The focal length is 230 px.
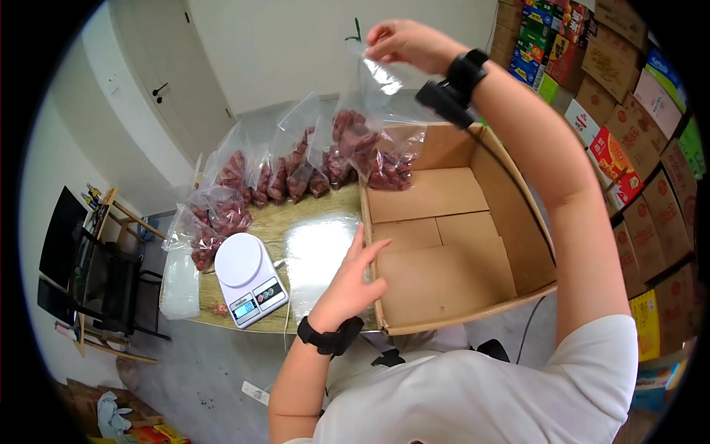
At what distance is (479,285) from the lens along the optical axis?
1.454 ft

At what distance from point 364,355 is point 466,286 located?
0.351 m

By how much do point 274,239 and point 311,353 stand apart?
34.3 cm

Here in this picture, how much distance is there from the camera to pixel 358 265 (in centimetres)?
30.6

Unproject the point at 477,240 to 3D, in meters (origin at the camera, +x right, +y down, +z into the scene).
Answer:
(0.262, 0.023, 0.495)

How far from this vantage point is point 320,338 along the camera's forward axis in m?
0.272

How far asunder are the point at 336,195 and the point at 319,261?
196 millimetres

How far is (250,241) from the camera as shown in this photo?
1.635 ft

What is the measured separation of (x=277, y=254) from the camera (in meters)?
0.519

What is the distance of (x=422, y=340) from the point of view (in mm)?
546

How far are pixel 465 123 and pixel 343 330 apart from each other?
1.067ft

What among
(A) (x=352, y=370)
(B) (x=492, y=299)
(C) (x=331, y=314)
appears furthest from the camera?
(A) (x=352, y=370)

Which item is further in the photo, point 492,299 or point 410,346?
point 410,346

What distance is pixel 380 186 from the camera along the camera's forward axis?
555mm

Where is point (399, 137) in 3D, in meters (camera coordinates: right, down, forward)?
(0.075, -0.217, 0.493)

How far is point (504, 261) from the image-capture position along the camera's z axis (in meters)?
0.461

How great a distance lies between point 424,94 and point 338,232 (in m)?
0.350

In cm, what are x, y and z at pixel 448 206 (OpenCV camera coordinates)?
(20.4, -6.0, 54.2)

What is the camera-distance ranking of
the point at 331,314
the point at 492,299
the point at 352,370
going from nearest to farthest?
the point at 331,314
the point at 492,299
the point at 352,370

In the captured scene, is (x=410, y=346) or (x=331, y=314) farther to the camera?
(x=410, y=346)

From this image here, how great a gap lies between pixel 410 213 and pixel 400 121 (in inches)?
8.62

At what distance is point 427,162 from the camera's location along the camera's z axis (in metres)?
0.577

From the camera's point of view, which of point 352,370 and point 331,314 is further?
point 352,370
